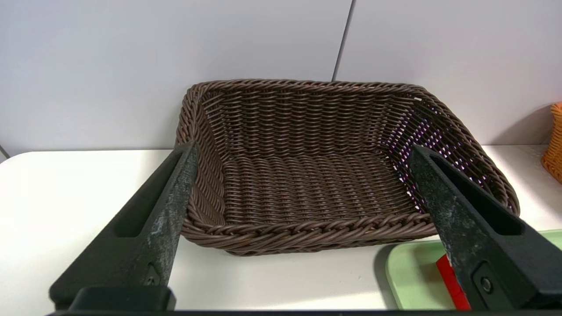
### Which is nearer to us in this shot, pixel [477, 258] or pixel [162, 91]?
Pixel [477, 258]

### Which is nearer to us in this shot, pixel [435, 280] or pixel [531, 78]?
Pixel [435, 280]

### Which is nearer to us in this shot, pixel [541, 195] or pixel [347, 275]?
Pixel [347, 275]

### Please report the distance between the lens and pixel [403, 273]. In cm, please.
Approximately 28.8 centimetres

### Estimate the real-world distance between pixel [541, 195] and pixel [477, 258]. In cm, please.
Approximately 44.3 centimetres

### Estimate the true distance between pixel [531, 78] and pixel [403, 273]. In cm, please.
Approximately 32.2 centimetres

